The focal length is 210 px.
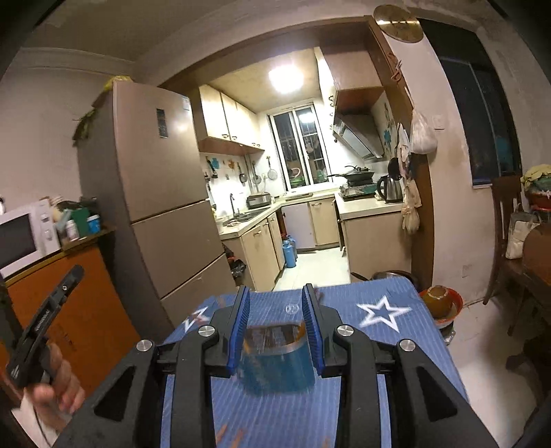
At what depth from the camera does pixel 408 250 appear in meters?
1.384

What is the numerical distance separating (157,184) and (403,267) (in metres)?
1.737

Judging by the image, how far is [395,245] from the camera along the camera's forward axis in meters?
1.399

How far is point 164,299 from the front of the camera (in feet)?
2.701

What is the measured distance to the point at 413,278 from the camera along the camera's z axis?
1.296 meters

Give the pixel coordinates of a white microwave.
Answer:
[26,233]

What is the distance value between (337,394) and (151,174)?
103.1 cm

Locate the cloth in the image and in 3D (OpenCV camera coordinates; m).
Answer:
(423, 335), at (0.341, 0.228, 0.355)

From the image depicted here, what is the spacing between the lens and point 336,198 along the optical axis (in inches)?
89.13

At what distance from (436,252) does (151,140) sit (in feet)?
5.671

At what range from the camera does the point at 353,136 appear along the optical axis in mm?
2039

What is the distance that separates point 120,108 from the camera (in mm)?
631

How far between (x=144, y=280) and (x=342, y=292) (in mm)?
816

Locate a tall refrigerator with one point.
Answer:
(162, 193)

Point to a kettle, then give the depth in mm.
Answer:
(391, 188), 1408 mm

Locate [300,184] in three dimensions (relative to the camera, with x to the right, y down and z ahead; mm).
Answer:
(427, -840, 3456)

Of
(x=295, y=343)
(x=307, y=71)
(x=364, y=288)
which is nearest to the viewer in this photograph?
(x=295, y=343)

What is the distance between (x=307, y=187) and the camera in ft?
11.190

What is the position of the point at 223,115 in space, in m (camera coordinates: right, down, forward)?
(-0.556, -1.300, 1.998)

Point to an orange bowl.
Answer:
(457, 301)

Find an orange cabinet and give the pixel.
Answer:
[79,310]

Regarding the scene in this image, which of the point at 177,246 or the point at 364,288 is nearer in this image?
the point at 364,288

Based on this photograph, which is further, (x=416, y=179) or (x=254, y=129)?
(x=254, y=129)
